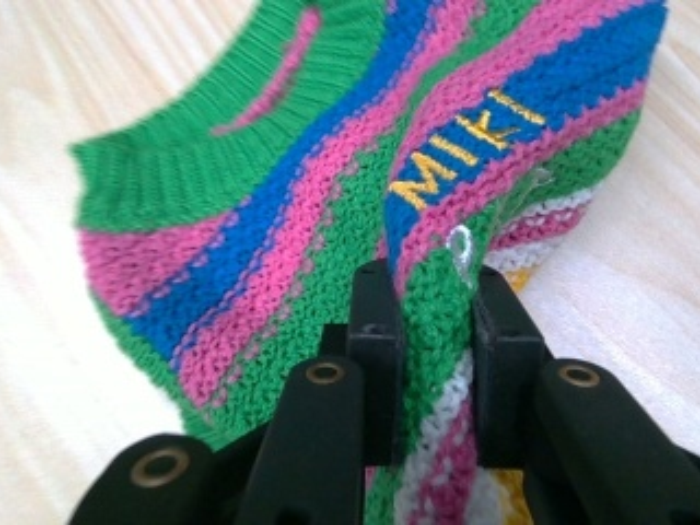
Prompt: The knit near <351, 208> is it farther from camera than the spot at pixel <25, 261>?
Response: No

Prompt: I'm wondering how far the spot at pixel <125, 252> is from the knit near <351, 208>. Tell me briefly.
Response: roughly 5.3 cm

Prompt: the depth at the spot at pixel <506, 401>? Tell me briefly.
Response: Approximately 7.1 cm.

Prompt: Of the spot at pixel <565, 156> and the spot at pixel <12, 364>, which has the smaller depth? Tell me briefly.
Response: The spot at pixel <565, 156> is closer to the camera.

Prompt: Guess how far the spot at pixel <178, 335> is from the lens. Tell me briefly.
Response: Its depth is about 10.1 cm.

Prompt: What's the depth of the spot at pixel <125, 252> in this frame? Tell me briefly.
Response: The depth is 11.1 cm.

Prompt: Give me the depth of the spot at pixel <117, 267>. Tell me briefly.
Response: Approximately 10.9 cm.

